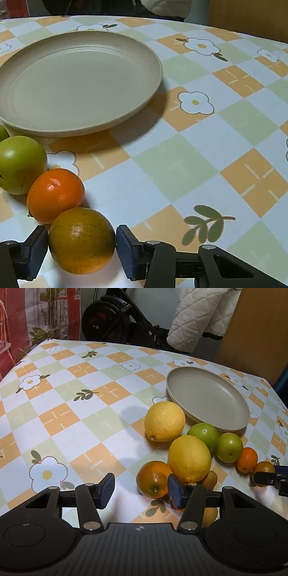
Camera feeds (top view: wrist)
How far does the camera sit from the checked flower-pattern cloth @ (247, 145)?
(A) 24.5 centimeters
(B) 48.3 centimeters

(A) 24.5 centimeters

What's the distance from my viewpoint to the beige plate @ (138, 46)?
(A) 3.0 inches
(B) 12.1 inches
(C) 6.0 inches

(B) 12.1 inches

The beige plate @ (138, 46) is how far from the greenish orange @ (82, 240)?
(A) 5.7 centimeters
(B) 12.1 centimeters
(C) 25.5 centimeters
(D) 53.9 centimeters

(C) 25.5 centimeters

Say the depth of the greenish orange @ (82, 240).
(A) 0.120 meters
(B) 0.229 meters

(A) 0.120 meters

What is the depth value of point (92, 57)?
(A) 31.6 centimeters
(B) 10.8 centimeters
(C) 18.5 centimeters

(A) 31.6 centimeters

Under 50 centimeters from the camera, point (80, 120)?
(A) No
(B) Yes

(B) Yes

